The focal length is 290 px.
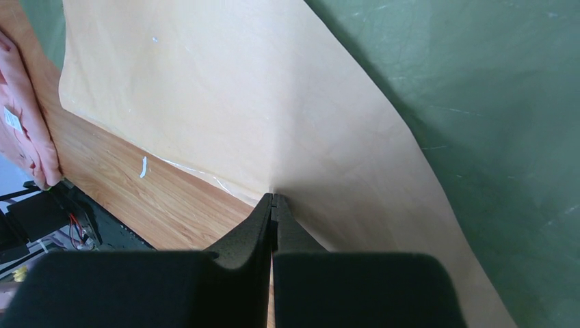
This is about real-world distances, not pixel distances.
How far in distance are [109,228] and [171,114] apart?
29.1cm

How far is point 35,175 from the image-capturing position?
425mm

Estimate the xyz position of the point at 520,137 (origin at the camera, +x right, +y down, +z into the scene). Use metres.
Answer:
(0.064, -0.007, 0.079)

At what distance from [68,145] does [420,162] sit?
1.292ft

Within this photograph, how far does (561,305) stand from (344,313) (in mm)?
106

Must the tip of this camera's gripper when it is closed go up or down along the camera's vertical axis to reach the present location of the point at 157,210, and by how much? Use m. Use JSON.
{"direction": "down", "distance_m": 0.023}

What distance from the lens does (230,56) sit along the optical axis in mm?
126

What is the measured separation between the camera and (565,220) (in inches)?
3.20

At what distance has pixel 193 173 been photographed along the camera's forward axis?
0.628 ft

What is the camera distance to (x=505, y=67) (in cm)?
7.5

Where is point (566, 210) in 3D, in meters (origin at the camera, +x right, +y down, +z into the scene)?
(0.077, 0.013, 0.080)

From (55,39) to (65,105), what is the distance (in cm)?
5.9

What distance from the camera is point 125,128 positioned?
21.9 centimetres

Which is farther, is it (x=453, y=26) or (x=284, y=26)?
(x=284, y=26)

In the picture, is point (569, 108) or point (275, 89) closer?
point (569, 108)

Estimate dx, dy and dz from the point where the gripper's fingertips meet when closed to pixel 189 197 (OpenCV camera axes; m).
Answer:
(-0.065, 0.006, 0.064)

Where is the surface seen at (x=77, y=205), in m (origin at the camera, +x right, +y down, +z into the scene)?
(-0.298, 0.061, 0.414)

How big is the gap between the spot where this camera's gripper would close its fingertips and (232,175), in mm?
32

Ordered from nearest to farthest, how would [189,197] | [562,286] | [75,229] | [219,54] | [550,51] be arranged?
[550,51], [562,286], [219,54], [189,197], [75,229]

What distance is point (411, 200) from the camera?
10.5cm

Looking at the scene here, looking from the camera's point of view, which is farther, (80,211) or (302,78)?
(80,211)

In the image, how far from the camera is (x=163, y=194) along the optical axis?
239mm

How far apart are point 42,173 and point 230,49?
1.461 feet

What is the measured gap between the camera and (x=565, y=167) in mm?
76

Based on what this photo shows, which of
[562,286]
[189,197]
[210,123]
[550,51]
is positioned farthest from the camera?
[189,197]

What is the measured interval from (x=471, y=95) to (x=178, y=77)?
13.4 centimetres

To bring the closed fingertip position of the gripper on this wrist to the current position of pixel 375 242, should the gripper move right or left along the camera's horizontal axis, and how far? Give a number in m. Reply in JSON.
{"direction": "right", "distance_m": 0.043}
